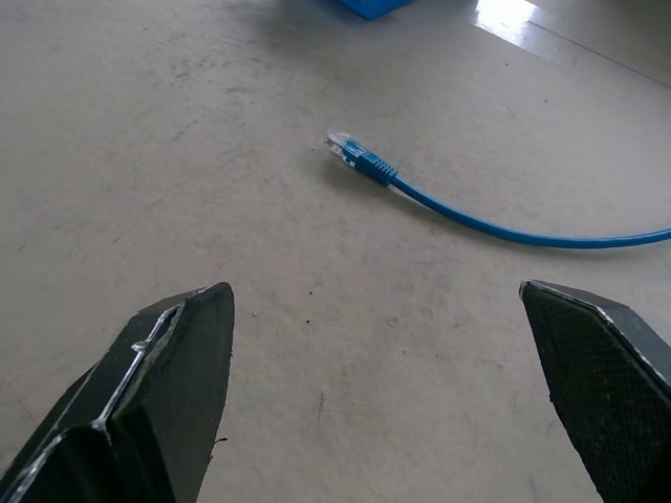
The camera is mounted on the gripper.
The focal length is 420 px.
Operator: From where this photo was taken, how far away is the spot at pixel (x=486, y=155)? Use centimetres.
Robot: 21.5 cm.
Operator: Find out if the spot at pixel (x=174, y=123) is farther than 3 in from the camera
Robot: Yes.
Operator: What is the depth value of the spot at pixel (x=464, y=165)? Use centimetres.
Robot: 20.9 cm.
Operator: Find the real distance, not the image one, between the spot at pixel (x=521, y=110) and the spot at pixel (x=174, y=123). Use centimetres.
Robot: 19.3 cm.
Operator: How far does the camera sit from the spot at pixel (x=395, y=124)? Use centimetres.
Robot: 22.4 cm.
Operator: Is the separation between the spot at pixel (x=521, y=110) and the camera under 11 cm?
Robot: No.
